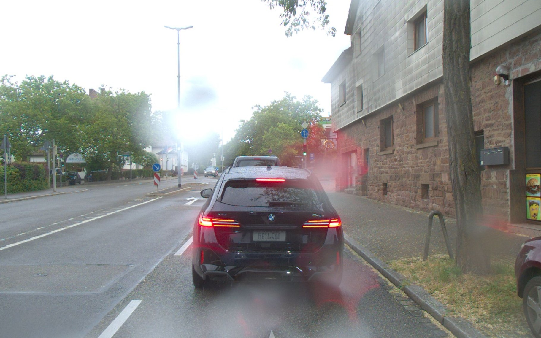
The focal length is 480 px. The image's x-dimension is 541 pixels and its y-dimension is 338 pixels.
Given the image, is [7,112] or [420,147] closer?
[420,147]

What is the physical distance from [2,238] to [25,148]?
4507 cm

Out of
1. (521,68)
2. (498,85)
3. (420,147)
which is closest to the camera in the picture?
(521,68)

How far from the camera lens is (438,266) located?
20.1 feet

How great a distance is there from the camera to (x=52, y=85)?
5554 centimetres

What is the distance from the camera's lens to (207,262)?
5319 millimetres

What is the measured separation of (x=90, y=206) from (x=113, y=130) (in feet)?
124

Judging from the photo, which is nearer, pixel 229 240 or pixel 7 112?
pixel 229 240

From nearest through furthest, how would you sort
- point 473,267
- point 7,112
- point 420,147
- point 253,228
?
point 253,228 → point 473,267 → point 420,147 → point 7,112

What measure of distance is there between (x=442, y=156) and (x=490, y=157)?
2994 millimetres

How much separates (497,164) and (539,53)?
8.18ft

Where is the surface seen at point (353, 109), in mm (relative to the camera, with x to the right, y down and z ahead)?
(3874, -2663, 22364)

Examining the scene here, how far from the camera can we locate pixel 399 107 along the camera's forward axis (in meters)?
16.8

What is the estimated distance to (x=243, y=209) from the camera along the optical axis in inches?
207

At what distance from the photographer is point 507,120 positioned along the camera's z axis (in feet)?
33.2

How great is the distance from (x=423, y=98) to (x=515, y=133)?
4979 millimetres

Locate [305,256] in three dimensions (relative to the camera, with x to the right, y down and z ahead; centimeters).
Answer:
(39, 92, 528)

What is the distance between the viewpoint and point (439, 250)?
7.96m

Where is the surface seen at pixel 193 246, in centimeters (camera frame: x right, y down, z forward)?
(-85, 81, 528)

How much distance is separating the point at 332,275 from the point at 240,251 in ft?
3.45

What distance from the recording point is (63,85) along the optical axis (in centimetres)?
5559

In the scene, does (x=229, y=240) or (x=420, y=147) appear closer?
(x=229, y=240)

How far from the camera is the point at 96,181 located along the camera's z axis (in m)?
56.5
